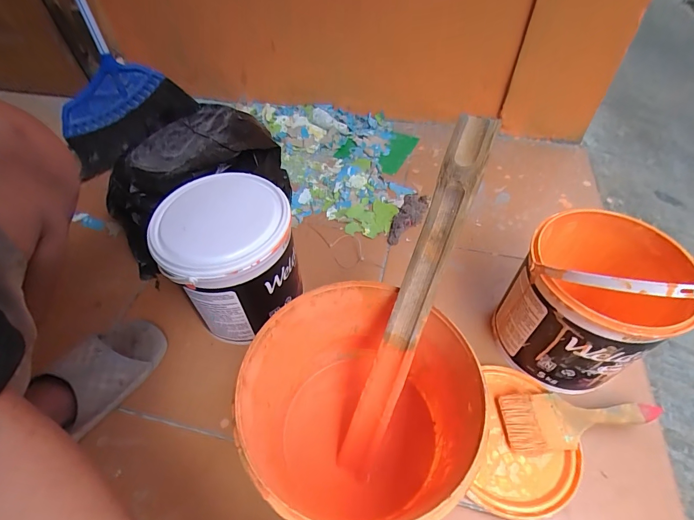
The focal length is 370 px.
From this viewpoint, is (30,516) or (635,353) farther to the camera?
(635,353)

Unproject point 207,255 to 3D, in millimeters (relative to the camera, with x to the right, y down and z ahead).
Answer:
(-165, -6, 432)

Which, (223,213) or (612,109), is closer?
(223,213)

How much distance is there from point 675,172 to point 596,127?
8.63 inches

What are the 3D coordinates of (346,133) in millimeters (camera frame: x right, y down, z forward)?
(-2, -318, 919)

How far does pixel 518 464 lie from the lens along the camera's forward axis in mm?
452

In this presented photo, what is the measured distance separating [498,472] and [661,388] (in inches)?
11.08

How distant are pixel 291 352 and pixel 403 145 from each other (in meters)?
0.659

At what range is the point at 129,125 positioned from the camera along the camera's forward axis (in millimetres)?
882

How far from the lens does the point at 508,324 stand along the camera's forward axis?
1.688 feet

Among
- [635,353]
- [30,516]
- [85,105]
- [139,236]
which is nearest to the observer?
[30,516]

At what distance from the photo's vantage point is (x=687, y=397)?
52.0cm

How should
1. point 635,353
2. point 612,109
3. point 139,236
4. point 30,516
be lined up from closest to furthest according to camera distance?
point 30,516
point 635,353
point 139,236
point 612,109

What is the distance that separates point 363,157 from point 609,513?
742 mm

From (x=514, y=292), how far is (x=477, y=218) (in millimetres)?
253

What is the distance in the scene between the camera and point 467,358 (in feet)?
1.131

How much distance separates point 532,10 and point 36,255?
3.252ft

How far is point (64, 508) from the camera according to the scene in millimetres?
240

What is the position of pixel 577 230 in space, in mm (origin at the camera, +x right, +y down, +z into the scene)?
(321, -41, 511)

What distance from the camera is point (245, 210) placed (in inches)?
19.38

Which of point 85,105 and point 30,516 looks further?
point 85,105

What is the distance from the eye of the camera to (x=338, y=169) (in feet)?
2.709

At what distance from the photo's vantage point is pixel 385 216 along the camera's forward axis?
2.385ft
